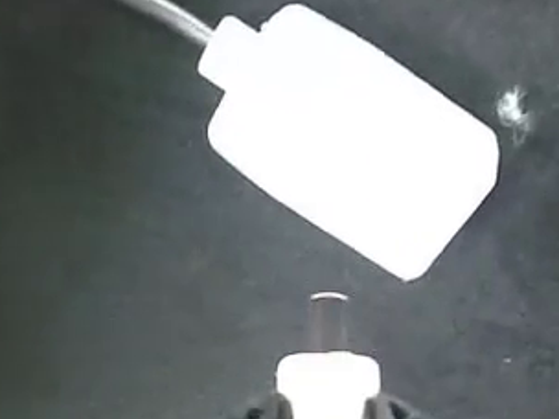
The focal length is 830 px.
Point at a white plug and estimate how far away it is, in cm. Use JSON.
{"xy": [324, 122], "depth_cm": 15.0}
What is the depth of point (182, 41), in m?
0.159
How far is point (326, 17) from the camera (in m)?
0.155
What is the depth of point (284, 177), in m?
0.155
